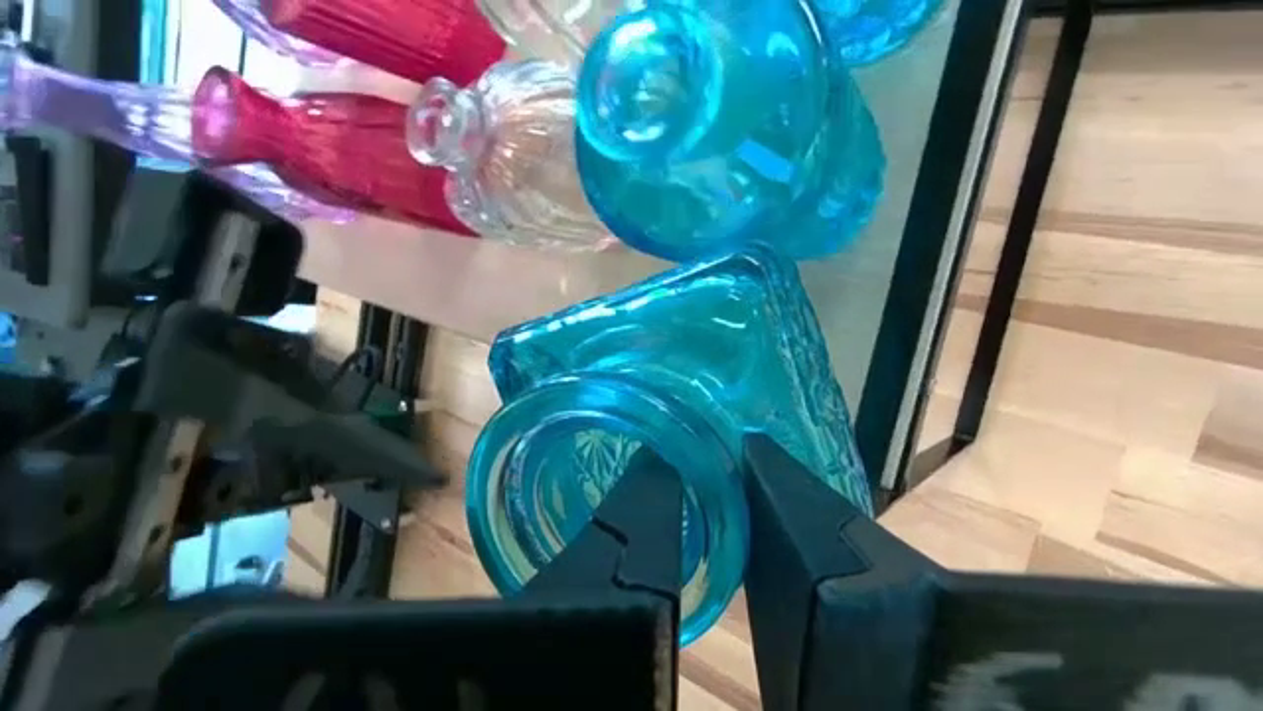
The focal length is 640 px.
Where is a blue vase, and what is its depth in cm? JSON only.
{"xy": [673, 366], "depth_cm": 11.7}
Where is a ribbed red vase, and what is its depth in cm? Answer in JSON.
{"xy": [326, 137], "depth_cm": 25.3}
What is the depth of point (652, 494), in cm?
8.2
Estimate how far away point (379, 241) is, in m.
0.353
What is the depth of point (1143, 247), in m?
0.278
